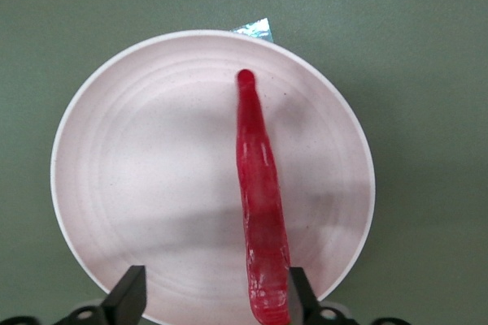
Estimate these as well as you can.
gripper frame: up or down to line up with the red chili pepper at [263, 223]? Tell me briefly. The gripper should go up.
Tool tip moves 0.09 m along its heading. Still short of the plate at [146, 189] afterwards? No
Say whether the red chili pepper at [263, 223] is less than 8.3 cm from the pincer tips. Yes
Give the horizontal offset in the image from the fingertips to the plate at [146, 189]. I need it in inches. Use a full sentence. For the fingers to line up with the plate at [146, 189], the hand should shift 2.0 in left.
